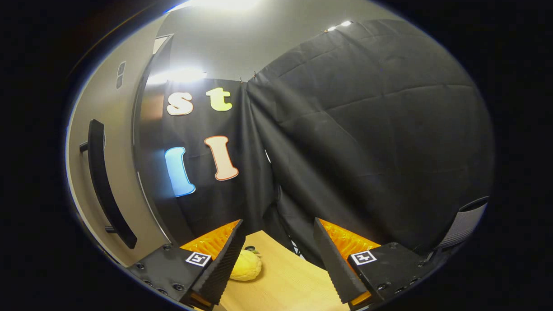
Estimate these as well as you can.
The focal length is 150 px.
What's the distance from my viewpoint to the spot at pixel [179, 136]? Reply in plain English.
Its depth is about 66.9 cm.

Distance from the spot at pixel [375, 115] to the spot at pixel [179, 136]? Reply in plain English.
Straight line: 96.4 cm.

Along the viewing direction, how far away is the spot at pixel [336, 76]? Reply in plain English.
53.6 cm or so.

